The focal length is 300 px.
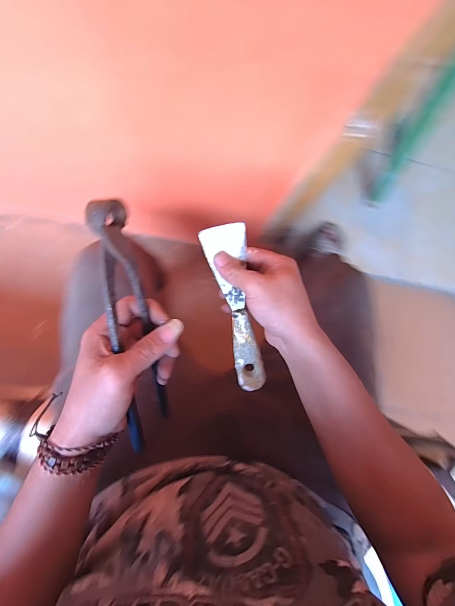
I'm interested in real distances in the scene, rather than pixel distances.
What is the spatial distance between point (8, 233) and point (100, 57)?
0.576 meters

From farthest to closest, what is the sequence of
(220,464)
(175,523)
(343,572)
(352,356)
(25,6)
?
(25,6), (352,356), (220,464), (175,523), (343,572)

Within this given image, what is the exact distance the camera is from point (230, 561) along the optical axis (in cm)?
24.0

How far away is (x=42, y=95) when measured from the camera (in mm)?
858

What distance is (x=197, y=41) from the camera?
86.0cm

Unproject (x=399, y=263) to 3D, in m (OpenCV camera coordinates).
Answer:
(0.556, -0.127, 0.971)

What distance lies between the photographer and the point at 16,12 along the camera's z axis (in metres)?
0.809

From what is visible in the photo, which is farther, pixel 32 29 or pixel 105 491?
pixel 32 29

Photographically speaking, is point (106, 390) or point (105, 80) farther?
point (105, 80)

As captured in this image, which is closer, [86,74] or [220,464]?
[220,464]

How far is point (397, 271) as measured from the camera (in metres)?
0.976

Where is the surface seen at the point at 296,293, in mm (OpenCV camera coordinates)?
(63, -8, 272)

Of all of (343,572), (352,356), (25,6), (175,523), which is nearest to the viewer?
(343,572)

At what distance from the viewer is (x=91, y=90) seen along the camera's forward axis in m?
0.888

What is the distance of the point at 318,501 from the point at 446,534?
0.411 feet

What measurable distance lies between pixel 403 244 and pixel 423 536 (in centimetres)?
89.0

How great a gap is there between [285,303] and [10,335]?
3.145 ft

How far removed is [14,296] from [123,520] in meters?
0.855

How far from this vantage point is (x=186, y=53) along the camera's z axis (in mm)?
848

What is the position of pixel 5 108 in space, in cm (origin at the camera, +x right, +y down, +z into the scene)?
(-62.3, -54.5, 84.2)

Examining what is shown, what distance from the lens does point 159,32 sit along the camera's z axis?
867 mm

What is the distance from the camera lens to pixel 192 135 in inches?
37.39

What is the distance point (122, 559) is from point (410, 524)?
261 millimetres
